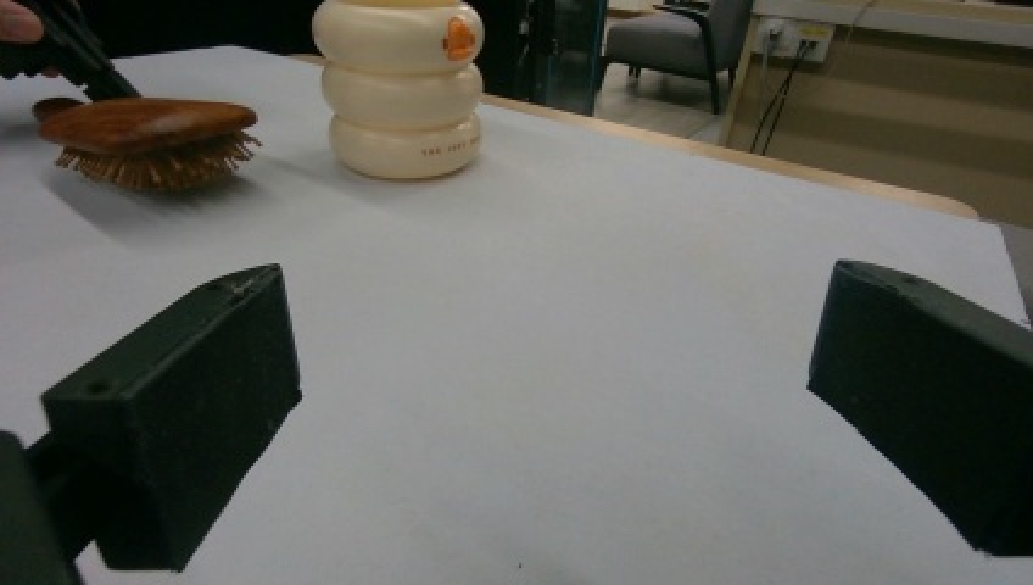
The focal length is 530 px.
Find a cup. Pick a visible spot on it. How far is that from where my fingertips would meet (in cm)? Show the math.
Where the fingertips would meet: pixel (557, 323), depth ≈ 11.2 cm
Cup: pixel (400, 84), depth ≈ 30.8 cm
Forward = object depth − fingertip depth = 30.8 − 11.2 = 19.6 cm
Right of the fingertips ≈ -7.6 cm
Down from the fingertips ≈ -12.8 cm
Total distance = √(forward² + right² + down²) = √(19.6² + (-7.6)² + (-12.8)²) = 24.6 cm
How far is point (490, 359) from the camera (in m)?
0.21
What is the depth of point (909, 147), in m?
1.25
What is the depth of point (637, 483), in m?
0.16
